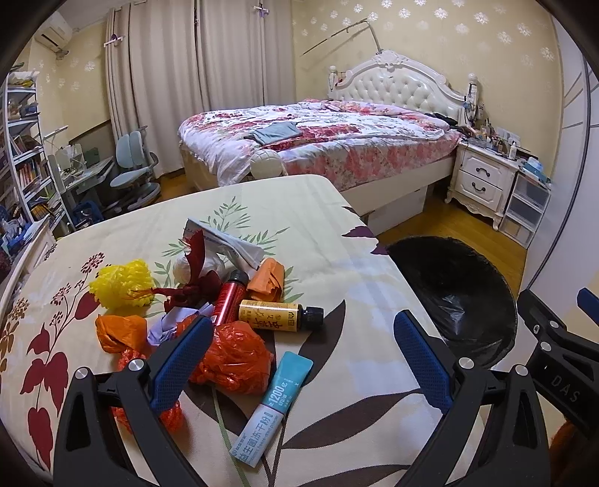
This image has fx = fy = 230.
Seen from the camera, which is farther off, the leaf-print table near (337, 239) or the spot at (401, 375)?
the leaf-print table near (337, 239)
Along the viewing direction, how far away is the red can near (228, 295)?
approximately 19.1 cm
How far is the orange plastic bag near (234, 357) from where the picture was taken?
approximately 13.0 cm
How far apart, point to point, are the yellow-labelled bottle near (279, 315) and the leaf-print table near (337, 239)?
approximately 14.1 cm
How far is the teal tube near (273, 406) from me, looking through this camera?
approximately 12.9 cm
